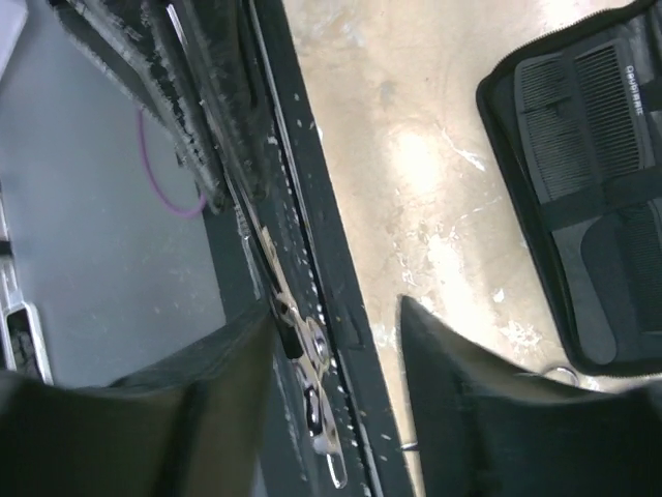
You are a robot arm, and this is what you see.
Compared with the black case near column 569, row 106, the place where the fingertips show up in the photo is lower.
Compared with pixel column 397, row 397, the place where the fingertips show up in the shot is higher.
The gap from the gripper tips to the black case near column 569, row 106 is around 21.8 cm.
